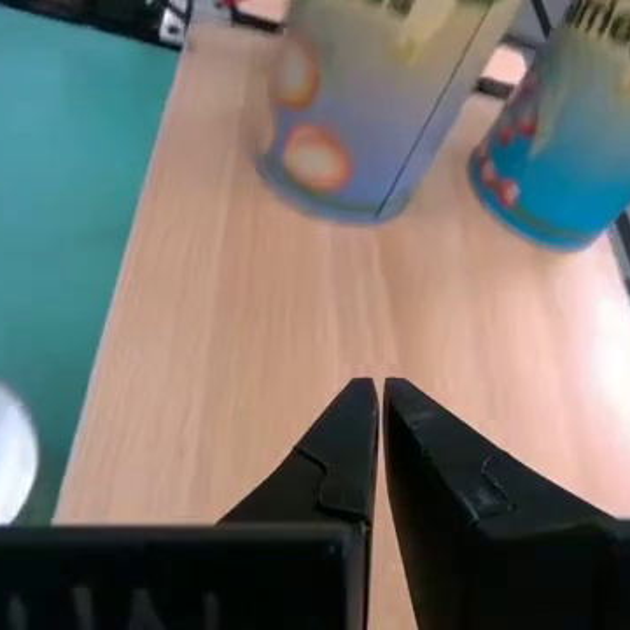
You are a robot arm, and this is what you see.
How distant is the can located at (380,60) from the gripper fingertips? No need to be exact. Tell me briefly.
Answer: Around 11 cm, I'd say.
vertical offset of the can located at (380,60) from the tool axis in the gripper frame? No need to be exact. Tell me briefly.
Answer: It's 7 cm up.
